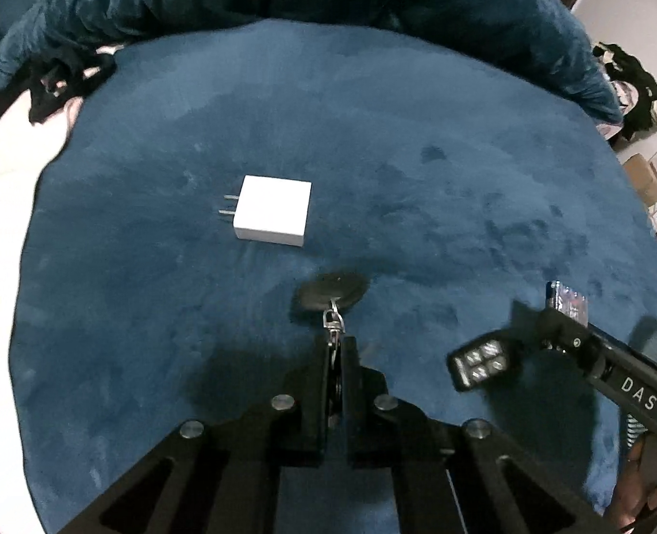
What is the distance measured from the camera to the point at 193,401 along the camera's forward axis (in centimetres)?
14.4

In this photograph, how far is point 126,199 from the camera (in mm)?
196

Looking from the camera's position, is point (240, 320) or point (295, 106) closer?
point (240, 320)

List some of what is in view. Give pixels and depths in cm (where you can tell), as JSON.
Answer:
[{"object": "white USB charger", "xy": [273, 209], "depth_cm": 17.9}, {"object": "black cloth", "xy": [58, 80]}, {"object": "blue blanket", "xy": [411, 166], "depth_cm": 24.7}, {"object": "black remote key", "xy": [483, 363], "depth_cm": 16.4}]

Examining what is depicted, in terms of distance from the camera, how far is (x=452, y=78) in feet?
1.17

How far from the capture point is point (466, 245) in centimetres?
21.6

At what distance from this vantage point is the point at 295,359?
16.4 centimetres

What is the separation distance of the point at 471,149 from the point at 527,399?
24.9 centimetres

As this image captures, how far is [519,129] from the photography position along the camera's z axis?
0.32 metres

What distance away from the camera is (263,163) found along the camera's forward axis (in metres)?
0.23

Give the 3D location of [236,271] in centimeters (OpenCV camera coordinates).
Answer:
(-5.9, 0.3, 18.3)

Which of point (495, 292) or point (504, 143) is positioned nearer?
point (495, 292)

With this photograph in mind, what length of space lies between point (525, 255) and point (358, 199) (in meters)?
0.15

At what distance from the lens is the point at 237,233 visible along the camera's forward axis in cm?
18.4

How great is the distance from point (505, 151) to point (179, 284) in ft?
1.18

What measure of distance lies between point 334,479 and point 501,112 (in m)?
0.47

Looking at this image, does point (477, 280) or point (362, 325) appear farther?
point (477, 280)

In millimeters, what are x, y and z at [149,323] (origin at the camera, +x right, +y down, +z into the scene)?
(-113, 35, 159)
